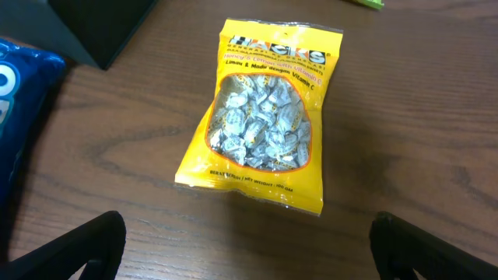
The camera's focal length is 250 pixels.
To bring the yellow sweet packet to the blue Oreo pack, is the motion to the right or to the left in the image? Left
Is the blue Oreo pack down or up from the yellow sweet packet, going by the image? Up
